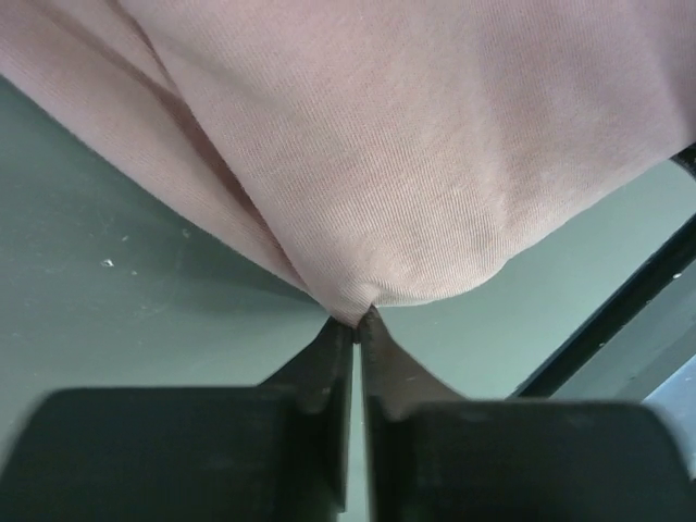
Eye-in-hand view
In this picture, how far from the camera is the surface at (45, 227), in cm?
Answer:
approx. 10.2 cm
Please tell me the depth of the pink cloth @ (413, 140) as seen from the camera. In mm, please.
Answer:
approx. 104 mm
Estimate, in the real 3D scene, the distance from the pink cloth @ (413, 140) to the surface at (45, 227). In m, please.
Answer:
approx. 0.092 m
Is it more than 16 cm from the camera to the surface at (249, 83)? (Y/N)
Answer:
N
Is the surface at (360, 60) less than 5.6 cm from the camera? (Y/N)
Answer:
N
